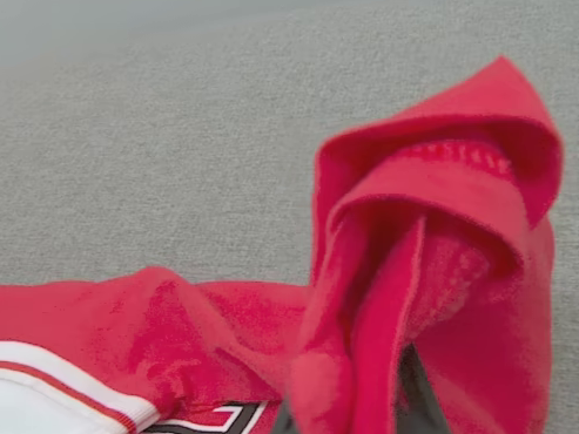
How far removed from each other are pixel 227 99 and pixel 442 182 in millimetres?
288

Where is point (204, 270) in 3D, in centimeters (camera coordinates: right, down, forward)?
(-3.8, 2.5, 26.9)

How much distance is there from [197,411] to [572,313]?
0.462 feet

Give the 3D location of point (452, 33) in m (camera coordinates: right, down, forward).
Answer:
(0.092, -0.103, 0.332)

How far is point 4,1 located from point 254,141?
27.69 inches

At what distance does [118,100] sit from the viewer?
413 mm

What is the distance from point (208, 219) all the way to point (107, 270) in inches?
2.17

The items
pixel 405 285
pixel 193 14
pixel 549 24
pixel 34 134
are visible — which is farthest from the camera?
pixel 193 14

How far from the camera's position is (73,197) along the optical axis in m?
0.35

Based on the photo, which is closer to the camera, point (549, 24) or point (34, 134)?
point (549, 24)

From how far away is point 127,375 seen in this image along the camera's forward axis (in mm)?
223

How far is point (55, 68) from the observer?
0.50m

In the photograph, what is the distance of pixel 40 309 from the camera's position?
26.3cm

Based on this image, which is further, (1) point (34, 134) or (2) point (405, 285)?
(1) point (34, 134)

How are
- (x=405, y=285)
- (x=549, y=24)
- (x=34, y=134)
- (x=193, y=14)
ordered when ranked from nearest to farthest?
(x=405, y=285) < (x=549, y=24) < (x=34, y=134) < (x=193, y=14)

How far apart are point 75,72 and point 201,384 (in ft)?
1.11

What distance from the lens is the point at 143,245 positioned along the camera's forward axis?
296mm

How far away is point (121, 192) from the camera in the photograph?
33.4cm

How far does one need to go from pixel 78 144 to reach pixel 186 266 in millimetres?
155

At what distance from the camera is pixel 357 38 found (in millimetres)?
363

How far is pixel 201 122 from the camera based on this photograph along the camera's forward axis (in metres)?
0.35

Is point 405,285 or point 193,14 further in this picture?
point 193,14

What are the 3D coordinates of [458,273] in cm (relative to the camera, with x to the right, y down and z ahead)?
(2.7, 0.9, 9.1)
